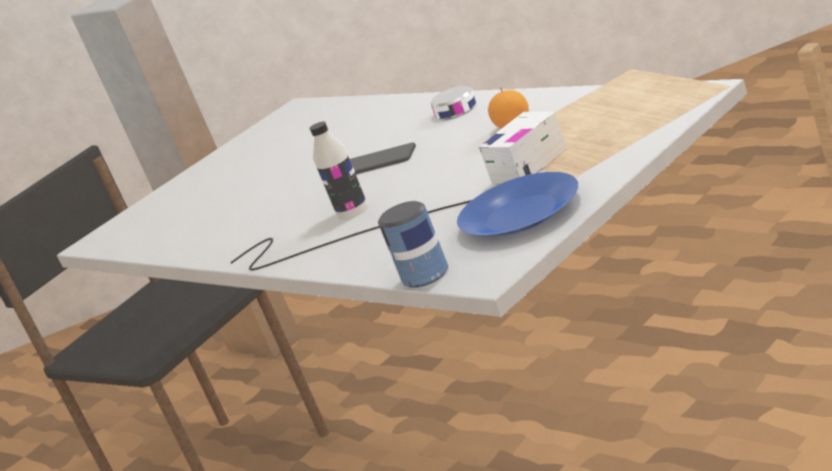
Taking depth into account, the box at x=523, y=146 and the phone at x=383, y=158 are 0.40 m apart.
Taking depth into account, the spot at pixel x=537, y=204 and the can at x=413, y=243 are 0.24 m apart.
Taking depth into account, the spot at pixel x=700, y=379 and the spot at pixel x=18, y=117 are 2.51 m apart.
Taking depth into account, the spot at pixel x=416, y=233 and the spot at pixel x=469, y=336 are 1.79 m apart.
